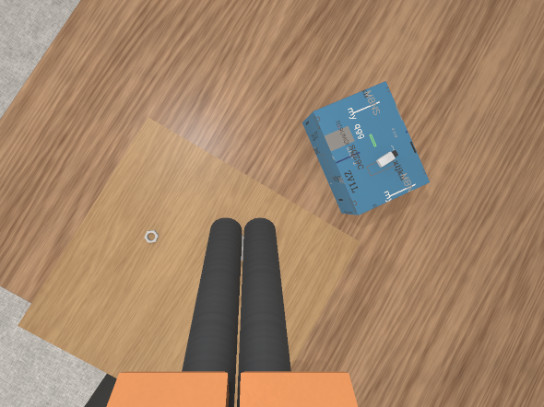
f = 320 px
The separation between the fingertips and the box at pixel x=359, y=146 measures 32.3 cm.
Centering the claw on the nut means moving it 13.6 cm to the left and 18.8 cm down.
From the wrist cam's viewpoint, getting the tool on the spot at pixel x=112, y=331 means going down.
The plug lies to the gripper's right.
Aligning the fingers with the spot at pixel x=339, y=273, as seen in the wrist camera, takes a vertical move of 24.9 cm down.
